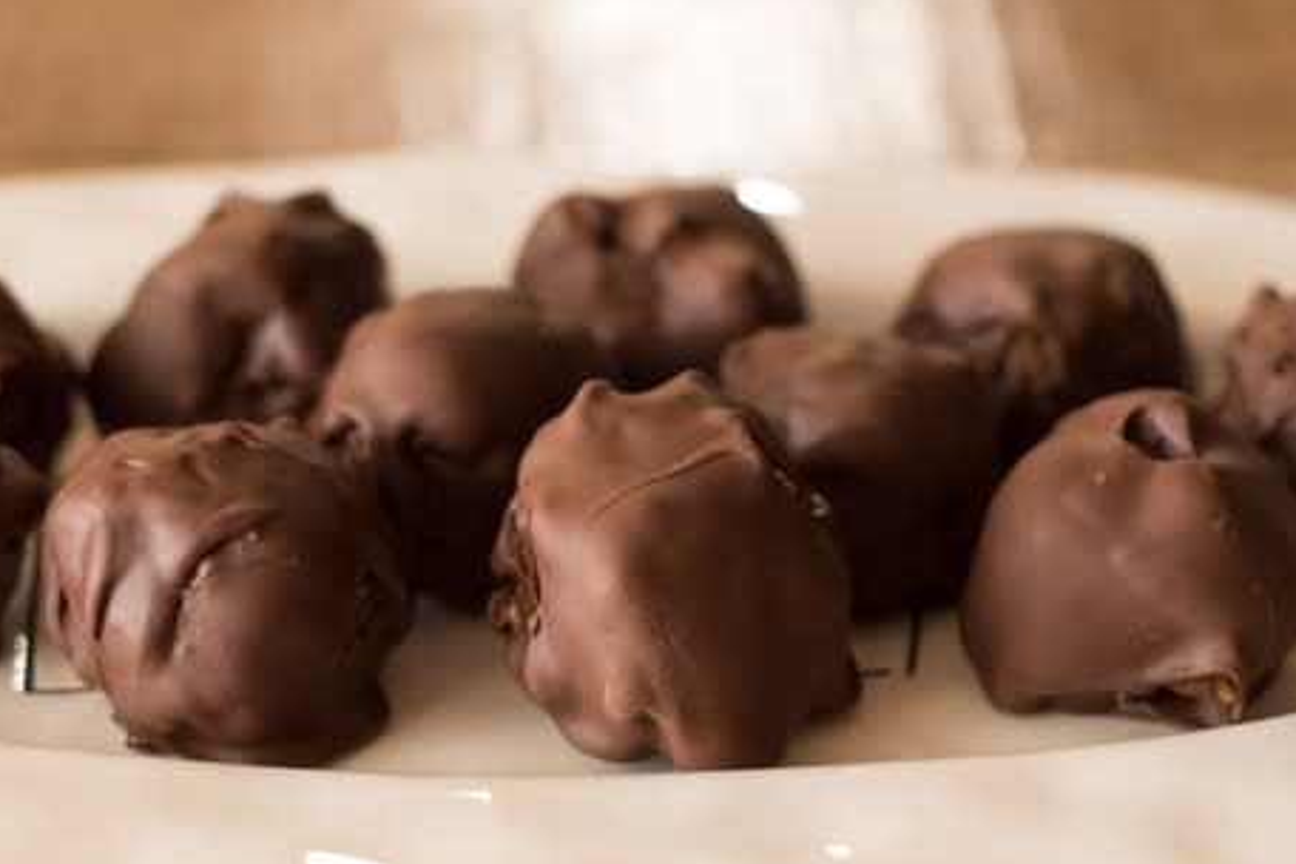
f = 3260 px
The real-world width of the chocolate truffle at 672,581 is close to 3.3 cm.
